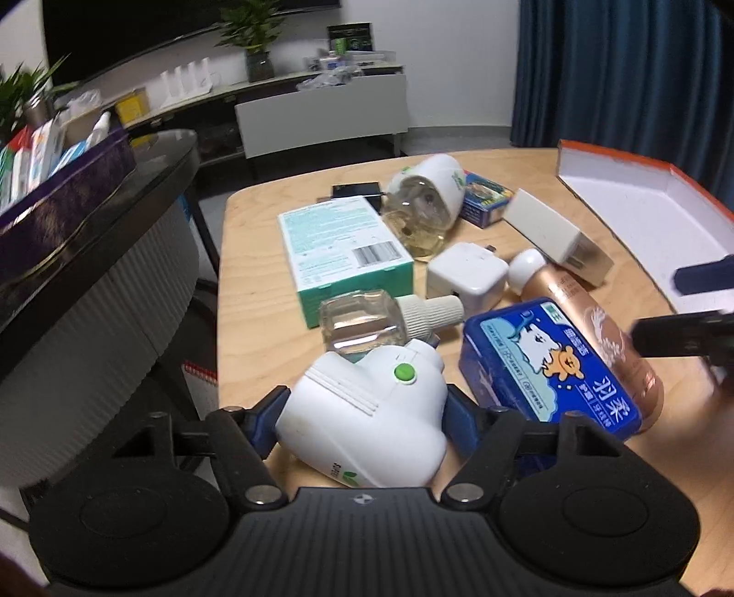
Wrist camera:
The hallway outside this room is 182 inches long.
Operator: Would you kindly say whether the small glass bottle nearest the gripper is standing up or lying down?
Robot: Lying on its side
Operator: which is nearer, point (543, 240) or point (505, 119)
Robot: point (543, 240)
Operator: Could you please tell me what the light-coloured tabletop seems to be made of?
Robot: The tabletop seems to be made of wood, or something with a wood finish.
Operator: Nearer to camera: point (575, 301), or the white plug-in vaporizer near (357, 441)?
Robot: white plug-in vaporizer near (357, 441)
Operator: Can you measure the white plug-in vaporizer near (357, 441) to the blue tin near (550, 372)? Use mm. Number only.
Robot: 87
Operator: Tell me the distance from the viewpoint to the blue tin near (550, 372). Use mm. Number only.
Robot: 130
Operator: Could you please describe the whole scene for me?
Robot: A black gripper reaches over a light wooden table holding a cluster of small household items, including boxes, bottles and white plastic objects. A dark-rimmed table stands to the left, and behind are a shelf with a potted plant and a dark blue curtain.
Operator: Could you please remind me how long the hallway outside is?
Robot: The hallway outside is 182 inches long.
